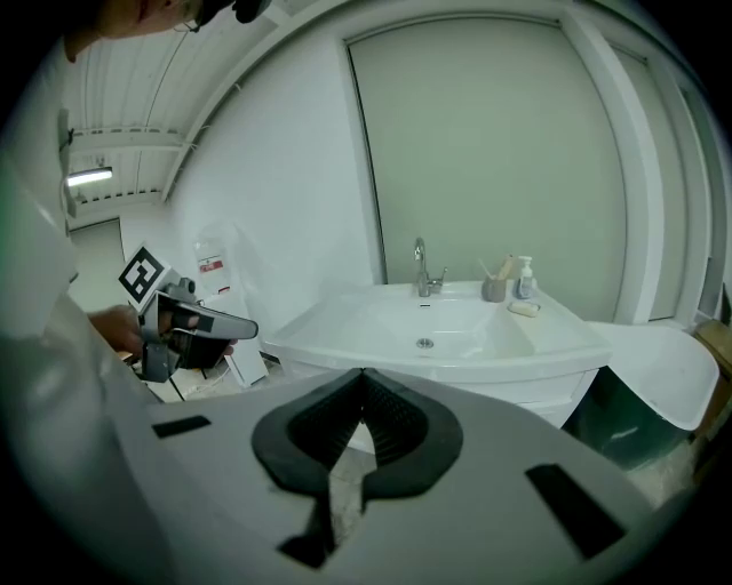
* **depth reading for the spot at (392, 198):** 0.86 m
* **depth reading for the spot at (408, 354):** 0.61 m
* **depth reading for the spot at (247, 184):** 1.04 m
